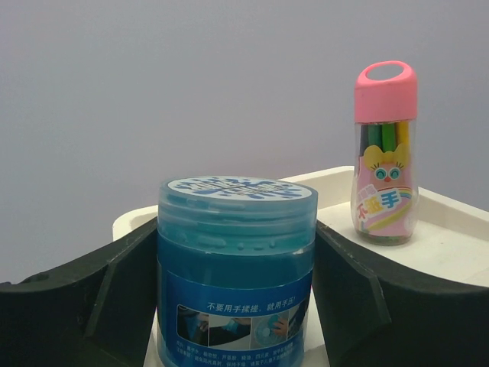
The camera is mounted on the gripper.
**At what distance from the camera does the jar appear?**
Close to 21.5 cm.

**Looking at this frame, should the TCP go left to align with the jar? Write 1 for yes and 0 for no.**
0

